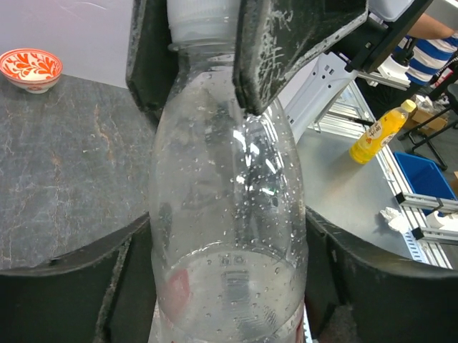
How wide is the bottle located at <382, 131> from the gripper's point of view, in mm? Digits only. 61
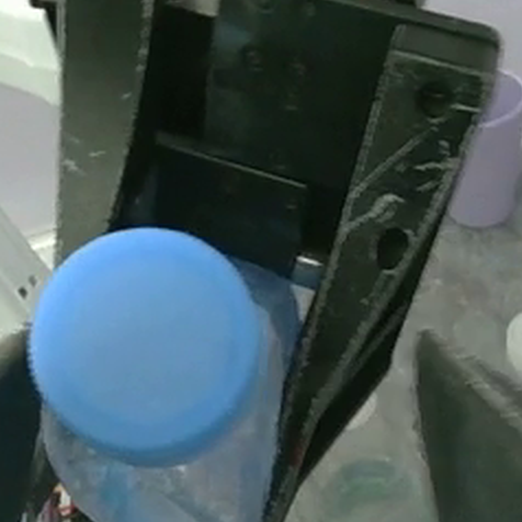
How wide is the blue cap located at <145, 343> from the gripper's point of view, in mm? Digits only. 32
